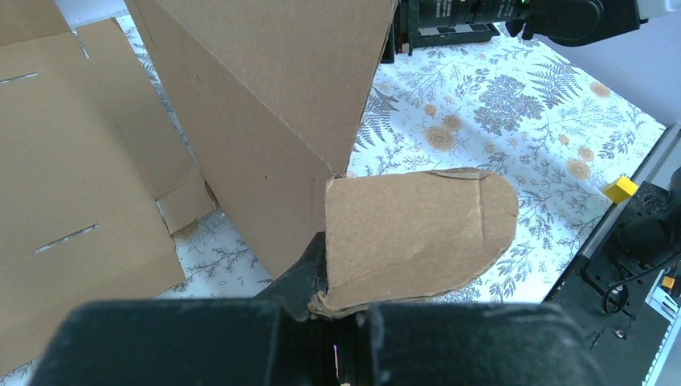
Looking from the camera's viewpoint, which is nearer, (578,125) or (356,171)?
(356,171)

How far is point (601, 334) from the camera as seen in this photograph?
39.1cm

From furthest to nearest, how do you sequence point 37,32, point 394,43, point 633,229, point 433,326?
point 37,32 > point 633,229 > point 394,43 > point 433,326

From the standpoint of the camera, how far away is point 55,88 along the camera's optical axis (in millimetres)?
443

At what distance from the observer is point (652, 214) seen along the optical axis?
42.6cm

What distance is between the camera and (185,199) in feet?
1.286

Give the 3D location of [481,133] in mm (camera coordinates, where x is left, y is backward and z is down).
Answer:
(-212, -523, -96)

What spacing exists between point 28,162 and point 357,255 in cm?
47.5

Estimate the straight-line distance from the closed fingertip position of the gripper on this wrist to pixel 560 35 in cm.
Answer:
28.6

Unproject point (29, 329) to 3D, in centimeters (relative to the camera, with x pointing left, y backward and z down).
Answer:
(28.7, -31.4, 12.1)

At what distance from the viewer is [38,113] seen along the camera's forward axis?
1.384ft

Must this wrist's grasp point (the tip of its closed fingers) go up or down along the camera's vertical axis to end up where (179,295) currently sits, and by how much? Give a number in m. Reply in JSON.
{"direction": "down", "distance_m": 0.081}

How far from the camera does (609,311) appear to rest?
1.327 feet

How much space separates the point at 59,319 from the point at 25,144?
0.221 m

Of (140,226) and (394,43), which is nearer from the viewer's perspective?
(394,43)

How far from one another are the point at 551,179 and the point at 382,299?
0.518m

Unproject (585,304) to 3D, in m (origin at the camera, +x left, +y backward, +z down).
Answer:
(-0.291, -0.407, 0.128)

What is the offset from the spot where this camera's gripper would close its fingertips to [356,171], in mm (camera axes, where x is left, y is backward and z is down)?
(-21, -305, -52)

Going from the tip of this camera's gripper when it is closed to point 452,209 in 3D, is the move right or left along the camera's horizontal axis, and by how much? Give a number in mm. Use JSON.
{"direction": "right", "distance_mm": 30}

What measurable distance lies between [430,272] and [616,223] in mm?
521

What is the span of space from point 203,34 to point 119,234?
293 millimetres

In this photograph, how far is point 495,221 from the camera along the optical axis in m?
0.083

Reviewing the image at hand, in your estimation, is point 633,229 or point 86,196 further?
point 633,229

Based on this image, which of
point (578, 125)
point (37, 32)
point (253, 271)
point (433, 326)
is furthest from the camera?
point (578, 125)

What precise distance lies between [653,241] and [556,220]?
10.1 cm

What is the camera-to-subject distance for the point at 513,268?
0.418 m

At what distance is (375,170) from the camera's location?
46.1cm
